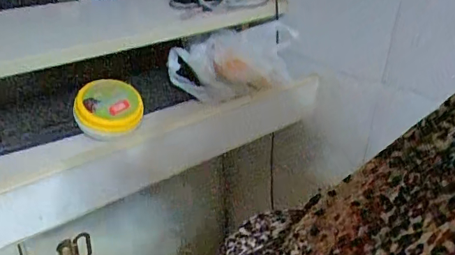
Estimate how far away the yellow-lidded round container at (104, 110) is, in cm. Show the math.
Edges: (73, 109), (143, 109)
True span ~ 10.1 cm
Span in the image = 143 - 73 = 70 px
Focal length ~ 440 px
Distance from the camera = focal length * true span / span in the image = 440 * 10.1 / 70 = 63.5 cm
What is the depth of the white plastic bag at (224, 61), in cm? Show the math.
Edges: (168, 71), (298, 35)
True span ~ 21.6 cm
Span in the image = sqrt((298 - 168)**2 + (71 - 35)**2) = 135 px
Distance from the camera = focal length * true span / span in the image = 440 * 21.6 / 135 = 70.4 cm
